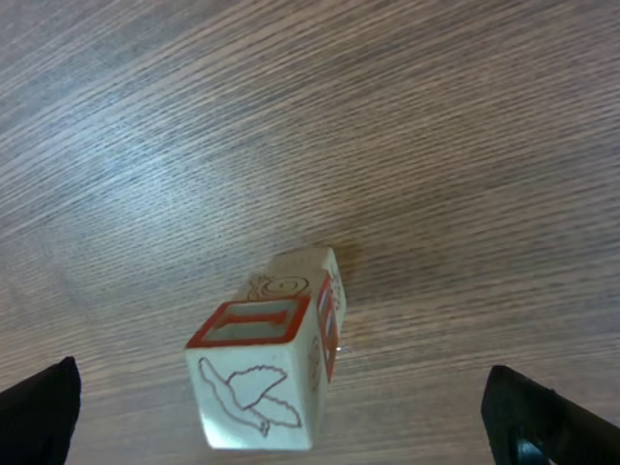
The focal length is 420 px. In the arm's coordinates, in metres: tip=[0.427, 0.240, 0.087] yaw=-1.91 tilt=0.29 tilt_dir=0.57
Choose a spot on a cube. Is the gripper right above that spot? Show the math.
Cube: pixel (261, 350)
Going straight down, the gripper lands at: (291, 359)
Error right in the picture ≈ -0.007 m
Error up in the picture ≈ 0.002 m
Picture right, in the arm's axes = (cos(yaw), sin(yaw)) = (cos(-1.91), sin(-1.91)) = (-0.333, -0.943)
Picture up, in the arm's axes = (-sin(yaw), cos(yaw)) = (0.943, -0.333)
Move = error right · picture right + error up · picture up = -0.007 · (-0.333, -0.943) + 0.002 · (0.943, -0.333) = (0.004, 0.006) m
Target = tip + move = (0.427, 0.240) + (0.004, 0.006) = (0.431, 0.246) m
Distance to move = √(0.004² + 0.006²) = 0.007 m
Lined up (within 0.02 m)? 0.007 < 0.02, so yes
